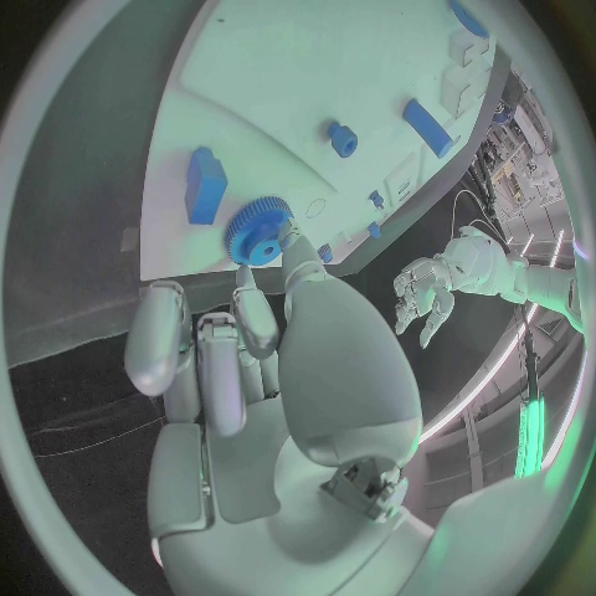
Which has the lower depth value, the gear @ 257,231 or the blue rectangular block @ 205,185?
the blue rectangular block
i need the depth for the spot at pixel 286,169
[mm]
approx. 105 mm
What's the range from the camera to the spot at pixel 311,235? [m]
approx. 0.207 m
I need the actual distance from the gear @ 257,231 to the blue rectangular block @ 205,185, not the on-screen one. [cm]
approx. 6.3 cm
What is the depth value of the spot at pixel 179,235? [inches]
approx. 3.9 in
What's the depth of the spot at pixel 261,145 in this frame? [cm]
approx. 8.1 cm
